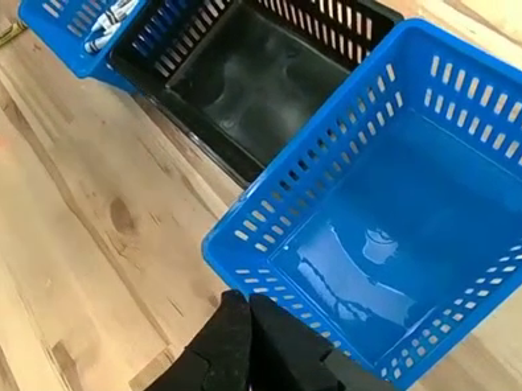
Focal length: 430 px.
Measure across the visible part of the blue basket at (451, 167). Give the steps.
Actual span ~ 11.2 cm
Edges: (321, 109), (517, 286)
Apparent span = sqrt((517 - 321)**2 + (286 - 109)**2) = 264 px
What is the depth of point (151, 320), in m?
0.296
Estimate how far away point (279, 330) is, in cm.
8.1
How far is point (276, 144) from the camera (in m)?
0.278
